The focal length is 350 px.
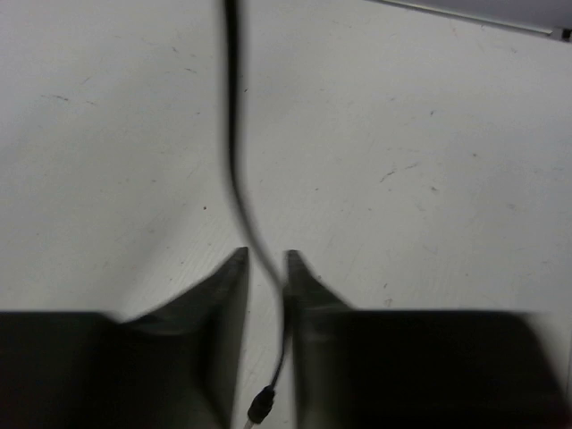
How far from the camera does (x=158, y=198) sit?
0.28 m

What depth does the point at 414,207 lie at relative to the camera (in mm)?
262

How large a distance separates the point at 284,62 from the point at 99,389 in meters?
0.37

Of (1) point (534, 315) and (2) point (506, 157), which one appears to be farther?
(2) point (506, 157)

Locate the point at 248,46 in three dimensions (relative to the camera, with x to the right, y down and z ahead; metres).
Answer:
(-0.033, -0.184, 0.374)

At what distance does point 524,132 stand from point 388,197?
13.6cm

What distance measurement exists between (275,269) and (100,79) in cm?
28.3

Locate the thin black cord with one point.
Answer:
[234, 161]

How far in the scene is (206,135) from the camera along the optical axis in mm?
314

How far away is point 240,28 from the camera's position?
1.287 feet

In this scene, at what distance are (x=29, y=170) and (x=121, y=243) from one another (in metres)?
0.13

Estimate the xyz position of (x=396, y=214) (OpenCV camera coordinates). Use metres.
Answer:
(0.087, -0.002, 0.260)

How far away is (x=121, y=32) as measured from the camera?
0.41 meters

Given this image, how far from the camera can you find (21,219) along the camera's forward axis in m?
0.28

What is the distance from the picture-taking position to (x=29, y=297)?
248 mm

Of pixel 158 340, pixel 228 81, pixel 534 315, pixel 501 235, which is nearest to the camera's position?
pixel 158 340

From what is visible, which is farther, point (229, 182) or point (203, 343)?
point (229, 182)

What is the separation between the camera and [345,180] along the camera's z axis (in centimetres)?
27.9
